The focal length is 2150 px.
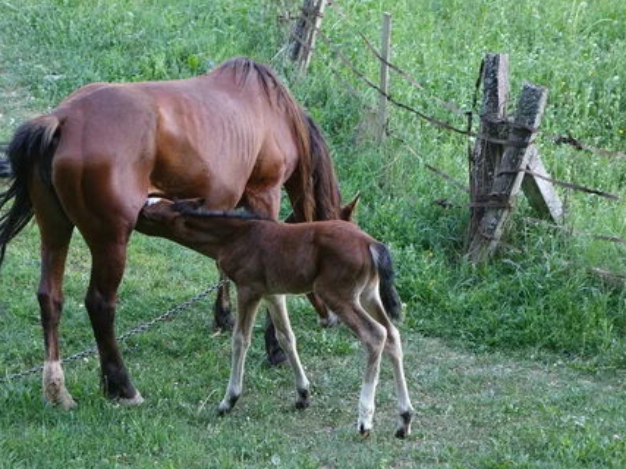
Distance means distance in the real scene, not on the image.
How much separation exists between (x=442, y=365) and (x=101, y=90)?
3.20 metres

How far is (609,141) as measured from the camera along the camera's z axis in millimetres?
20406

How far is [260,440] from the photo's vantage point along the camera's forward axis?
36.9ft

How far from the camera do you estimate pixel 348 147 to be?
1986cm

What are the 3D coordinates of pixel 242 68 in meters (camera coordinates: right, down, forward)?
(-0.46, -1.09, 14.08)

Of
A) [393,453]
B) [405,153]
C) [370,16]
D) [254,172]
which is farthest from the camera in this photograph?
[370,16]

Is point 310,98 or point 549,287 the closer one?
point 549,287

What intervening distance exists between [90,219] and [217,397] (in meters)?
1.58

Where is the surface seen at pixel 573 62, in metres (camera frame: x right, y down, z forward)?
(2.65, -1.75, 21.90)

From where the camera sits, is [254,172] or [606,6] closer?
[254,172]

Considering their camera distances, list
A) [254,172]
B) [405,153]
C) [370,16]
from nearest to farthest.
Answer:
[254,172] < [405,153] < [370,16]

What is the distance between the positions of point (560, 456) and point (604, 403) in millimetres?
1877

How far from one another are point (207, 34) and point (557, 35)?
3.91 m

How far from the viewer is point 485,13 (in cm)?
2462

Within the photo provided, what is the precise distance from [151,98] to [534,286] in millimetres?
3940

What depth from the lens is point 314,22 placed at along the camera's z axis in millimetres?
21534

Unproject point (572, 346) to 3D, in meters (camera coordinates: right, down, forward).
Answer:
(1.73, 0.75, 14.38)

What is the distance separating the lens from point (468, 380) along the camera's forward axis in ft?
44.3

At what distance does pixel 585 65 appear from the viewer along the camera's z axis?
72.2ft

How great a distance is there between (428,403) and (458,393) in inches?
16.0

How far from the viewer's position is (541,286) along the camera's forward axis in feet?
49.5

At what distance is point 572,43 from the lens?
23.1 m

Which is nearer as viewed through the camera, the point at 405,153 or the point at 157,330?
the point at 157,330
